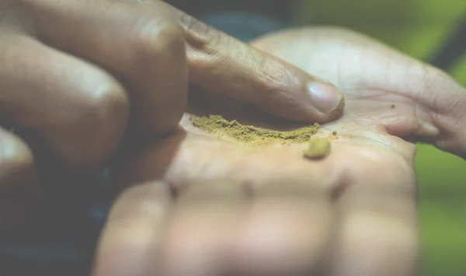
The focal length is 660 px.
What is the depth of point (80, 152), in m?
0.18
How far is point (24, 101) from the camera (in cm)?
18.1
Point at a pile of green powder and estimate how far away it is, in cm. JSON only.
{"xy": [252, 132], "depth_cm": 21.7}
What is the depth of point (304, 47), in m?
0.27
